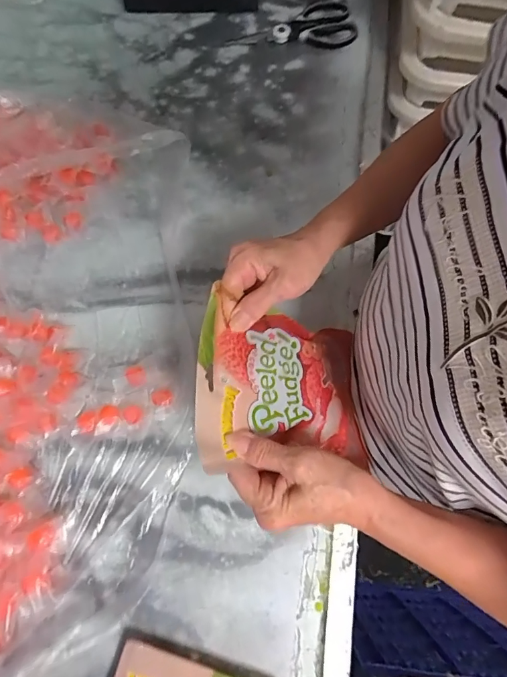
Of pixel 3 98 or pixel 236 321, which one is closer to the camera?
pixel 236 321

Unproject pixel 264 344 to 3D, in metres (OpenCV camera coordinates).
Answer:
(0.009, 0.005, 0.357)

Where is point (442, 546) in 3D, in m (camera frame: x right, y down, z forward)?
(0.138, 0.152, 0.294)

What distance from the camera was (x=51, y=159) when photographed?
461 mm

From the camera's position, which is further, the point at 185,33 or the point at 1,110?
the point at 185,33

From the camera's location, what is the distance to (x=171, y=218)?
52.1cm

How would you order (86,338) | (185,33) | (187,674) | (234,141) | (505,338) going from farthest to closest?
(185,33)
(234,141)
(86,338)
(187,674)
(505,338)

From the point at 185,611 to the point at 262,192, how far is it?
48.4 cm

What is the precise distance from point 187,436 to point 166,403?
4.3 cm

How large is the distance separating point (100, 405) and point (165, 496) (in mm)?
121

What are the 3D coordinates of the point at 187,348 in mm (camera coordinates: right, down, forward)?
(-76, 12, 472)

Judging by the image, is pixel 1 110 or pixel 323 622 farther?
pixel 1 110

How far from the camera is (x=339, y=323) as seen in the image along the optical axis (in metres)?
0.475

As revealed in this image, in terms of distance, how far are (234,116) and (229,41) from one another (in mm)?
134

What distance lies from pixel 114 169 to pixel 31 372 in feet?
0.899

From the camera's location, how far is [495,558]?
283 mm

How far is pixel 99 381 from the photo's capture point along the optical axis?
46.8 centimetres

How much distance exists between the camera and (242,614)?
39.4 cm

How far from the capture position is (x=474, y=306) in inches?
9.74

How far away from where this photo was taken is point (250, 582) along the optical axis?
15.87 inches

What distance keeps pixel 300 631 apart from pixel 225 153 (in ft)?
1.850

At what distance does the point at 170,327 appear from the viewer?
0.480 metres

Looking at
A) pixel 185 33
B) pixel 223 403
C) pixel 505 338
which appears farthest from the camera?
pixel 185 33
